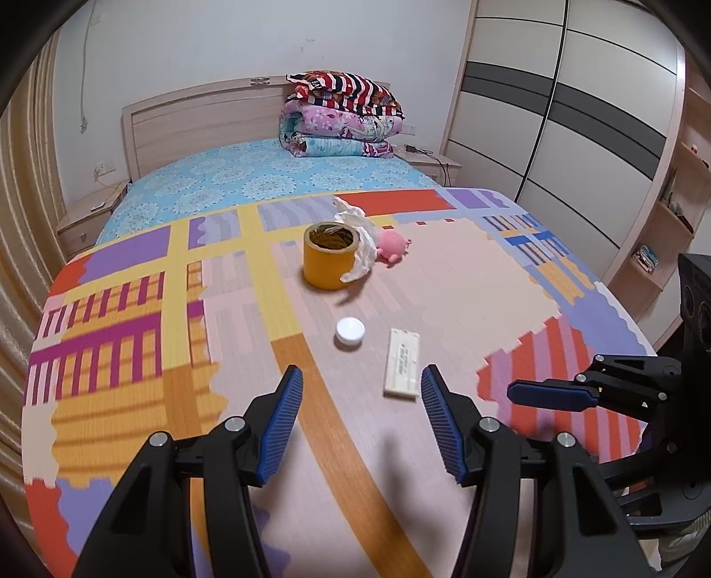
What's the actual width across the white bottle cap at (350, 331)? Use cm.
2.0
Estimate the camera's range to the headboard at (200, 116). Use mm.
1135
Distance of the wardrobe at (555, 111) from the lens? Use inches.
42.3
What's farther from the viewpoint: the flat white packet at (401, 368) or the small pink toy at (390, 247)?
small pink toy
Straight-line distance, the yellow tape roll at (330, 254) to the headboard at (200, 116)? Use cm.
173.3
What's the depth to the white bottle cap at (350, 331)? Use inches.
7.6
